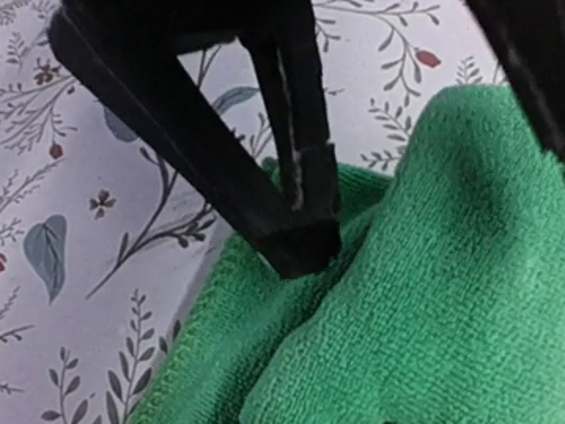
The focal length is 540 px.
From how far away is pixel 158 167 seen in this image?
0.191 metres

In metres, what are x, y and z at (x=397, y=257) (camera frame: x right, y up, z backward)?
(0.020, -0.008, -0.092)

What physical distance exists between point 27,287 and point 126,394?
0.057 m

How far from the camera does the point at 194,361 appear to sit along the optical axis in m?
0.142

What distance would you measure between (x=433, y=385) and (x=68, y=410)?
4.66 inches

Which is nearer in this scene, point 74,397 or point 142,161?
point 74,397

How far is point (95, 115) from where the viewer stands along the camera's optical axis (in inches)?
8.30

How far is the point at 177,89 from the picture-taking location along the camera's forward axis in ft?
0.352

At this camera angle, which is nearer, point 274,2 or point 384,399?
point 384,399

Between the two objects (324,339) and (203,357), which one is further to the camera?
(203,357)

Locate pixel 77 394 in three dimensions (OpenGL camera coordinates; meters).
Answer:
(-0.064, -0.057, -0.154)

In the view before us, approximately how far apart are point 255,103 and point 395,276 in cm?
12.3

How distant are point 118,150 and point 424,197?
138mm

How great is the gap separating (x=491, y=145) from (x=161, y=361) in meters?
0.113

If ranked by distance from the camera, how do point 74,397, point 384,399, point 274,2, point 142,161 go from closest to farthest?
point 384,399 → point 274,2 → point 74,397 → point 142,161

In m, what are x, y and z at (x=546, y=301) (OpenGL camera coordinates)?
(0.046, -0.016, -0.086)

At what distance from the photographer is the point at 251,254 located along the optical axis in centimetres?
15.5

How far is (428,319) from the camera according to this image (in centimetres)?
8.8

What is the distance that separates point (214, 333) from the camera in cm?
14.4

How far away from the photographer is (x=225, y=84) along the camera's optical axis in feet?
0.677

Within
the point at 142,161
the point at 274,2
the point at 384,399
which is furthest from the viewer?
the point at 142,161

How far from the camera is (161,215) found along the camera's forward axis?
181 mm

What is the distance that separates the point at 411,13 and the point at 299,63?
10.5 centimetres
